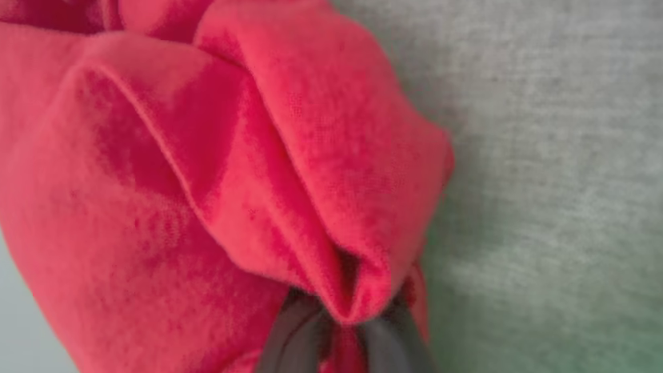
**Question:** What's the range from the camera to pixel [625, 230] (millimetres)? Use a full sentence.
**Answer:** The estimated depth of pixel [625, 230] from the camera is 65 millimetres.

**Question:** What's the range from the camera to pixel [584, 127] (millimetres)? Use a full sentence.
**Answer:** The estimated depth of pixel [584, 127] from the camera is 68 millimetres.

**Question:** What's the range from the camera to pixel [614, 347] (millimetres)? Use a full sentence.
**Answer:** The estimated depth of pixel [614, 347] from the camera is 68 millimetres.

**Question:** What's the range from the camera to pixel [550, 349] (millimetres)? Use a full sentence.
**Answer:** The estimated depth of pixel [550, 349] from the camera is 75 millimetres.

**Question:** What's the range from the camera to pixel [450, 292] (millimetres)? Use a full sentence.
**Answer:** The estimated depth of pixel [450, 292] from the camera is 89 millimetres.

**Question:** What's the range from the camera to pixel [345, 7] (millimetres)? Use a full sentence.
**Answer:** The estimated depth of pixel [345, 7] from the camera is 100 millimetres.

